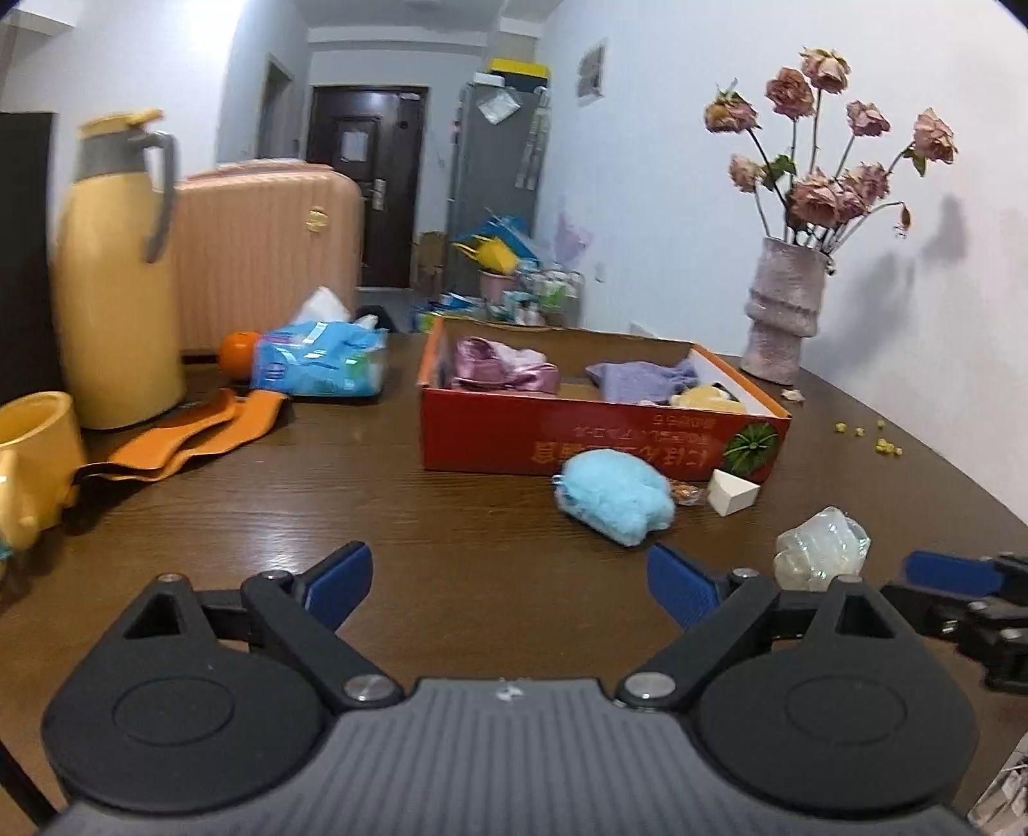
To grab the blue plush toy from the side while staying clear of the orange near (237, 349), approach from its left or right side, camera's view?
Right

Pushing the blue tissue pack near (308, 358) from its left side in the image, would it travel toward the edge or the middle of the photo?
The middle

